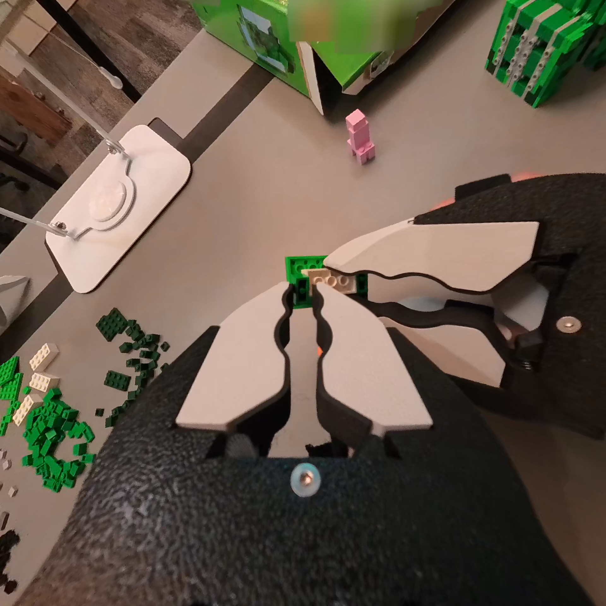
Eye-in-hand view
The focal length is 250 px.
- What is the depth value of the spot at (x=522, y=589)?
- 3.8 centimetres.
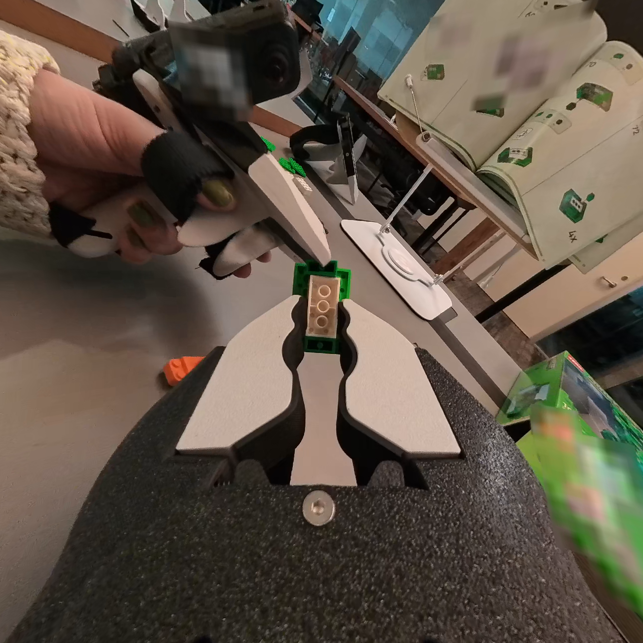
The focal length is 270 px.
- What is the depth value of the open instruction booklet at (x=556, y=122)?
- 30.5 centimetres.
